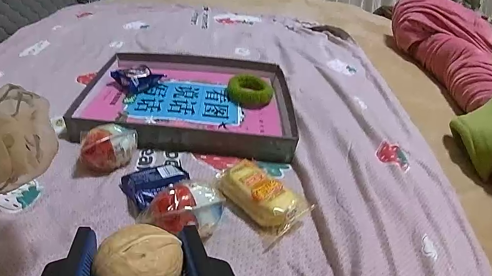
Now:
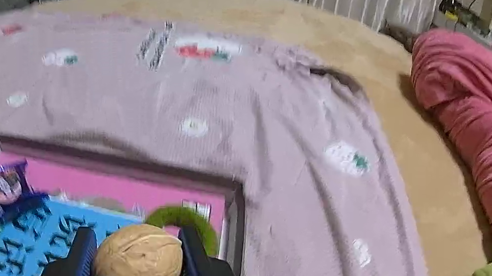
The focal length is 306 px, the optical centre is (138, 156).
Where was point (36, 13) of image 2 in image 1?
[95, 5]
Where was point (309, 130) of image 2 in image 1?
[315, 54]
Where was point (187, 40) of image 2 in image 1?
[222, 15]
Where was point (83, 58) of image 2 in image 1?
[153, 25]
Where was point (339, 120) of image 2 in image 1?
[335, 51]
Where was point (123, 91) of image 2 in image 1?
[190, 38]
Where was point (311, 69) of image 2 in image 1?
[312, 28]
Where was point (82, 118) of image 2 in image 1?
[169, 49]
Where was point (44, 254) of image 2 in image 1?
[171, 101]
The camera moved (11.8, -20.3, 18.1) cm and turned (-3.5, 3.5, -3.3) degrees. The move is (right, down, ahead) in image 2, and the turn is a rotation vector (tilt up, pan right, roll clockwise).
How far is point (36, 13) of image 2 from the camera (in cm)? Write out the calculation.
Match in image 1: (95, 5)
Lens distortion: too large to triangulate
Depth by eye ≈ 78.2 cm
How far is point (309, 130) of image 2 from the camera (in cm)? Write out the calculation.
Match in image 1: (315, 54)
Lens distortion: too large to triangulate
Depth by eye ≈ 40.4 cm
